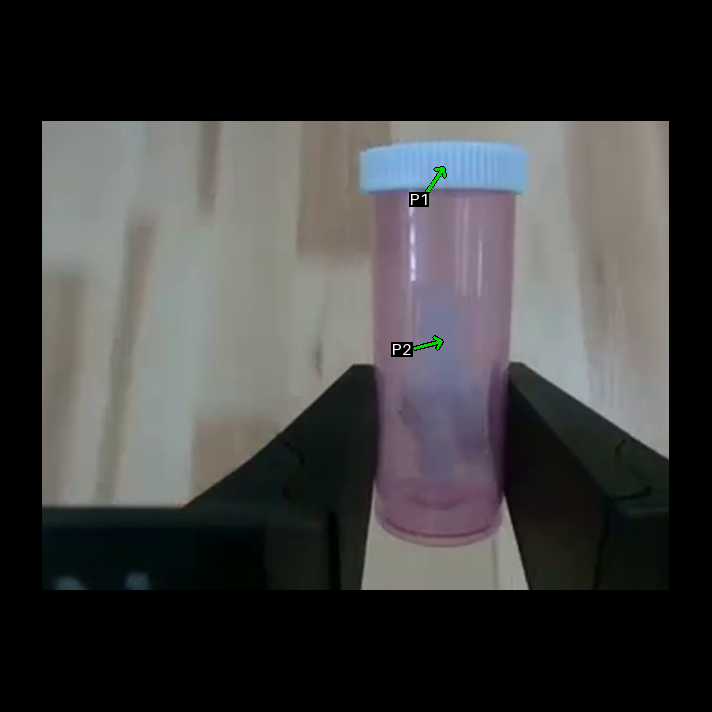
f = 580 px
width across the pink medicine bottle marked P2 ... 0.8 inches
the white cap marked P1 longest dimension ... 1.0 inches
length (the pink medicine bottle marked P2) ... 2.5 inches
